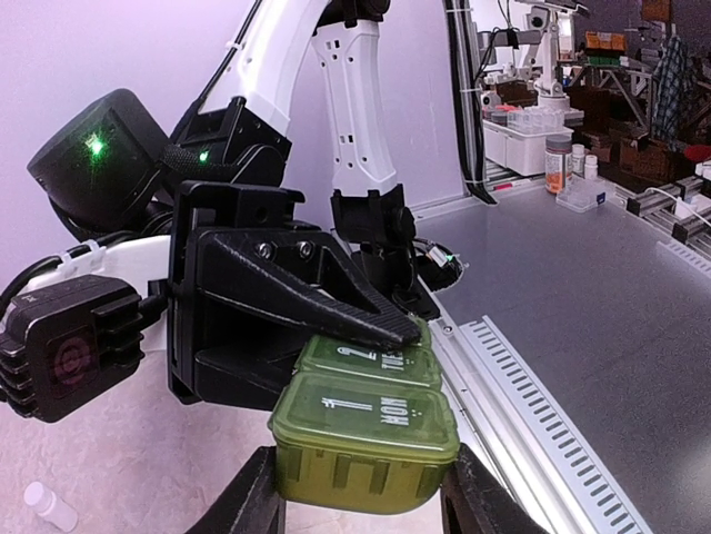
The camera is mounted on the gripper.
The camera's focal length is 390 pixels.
Is `depth(the lid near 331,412) - depth(the tiny white bottle near 64,520)` negative or positive? negative
If the picture were gradually cropped from its left side, which of the lid or the tiny white bottle near 64,520 would survive longer? the lid
If the tiny white bottle near 64,520 and the lid swapped places, would the tiny white bottle near 64,520 end up farther right in the picture? yes
If objects in the photo were listed from top to bottom, which of the lid or the tiny white bottle near 64,520 would come earlier? the lid
